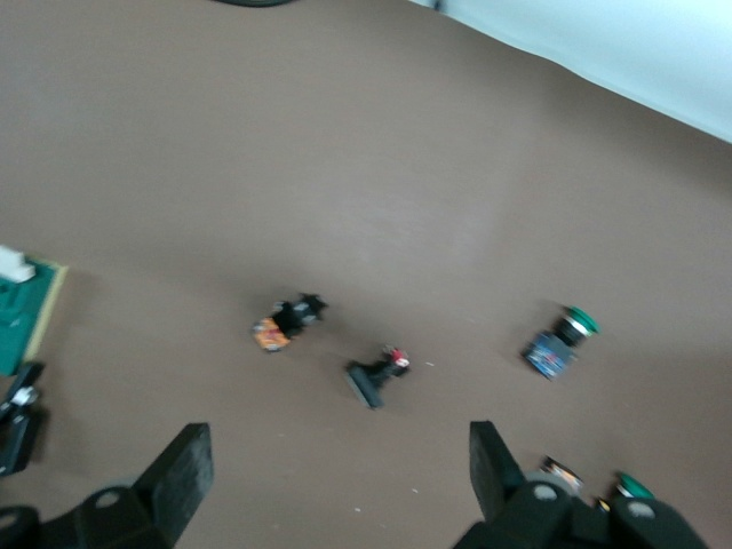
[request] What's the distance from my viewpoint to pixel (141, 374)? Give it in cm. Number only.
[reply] 48.1
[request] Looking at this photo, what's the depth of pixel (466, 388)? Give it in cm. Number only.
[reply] 49.5
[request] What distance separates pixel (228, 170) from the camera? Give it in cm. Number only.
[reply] 47.5
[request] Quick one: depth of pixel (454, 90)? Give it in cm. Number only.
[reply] 47.9
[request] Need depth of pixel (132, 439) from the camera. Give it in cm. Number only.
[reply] 48.4
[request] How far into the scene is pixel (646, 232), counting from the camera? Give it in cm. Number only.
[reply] 49.5
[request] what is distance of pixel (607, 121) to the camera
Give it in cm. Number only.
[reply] 48.7
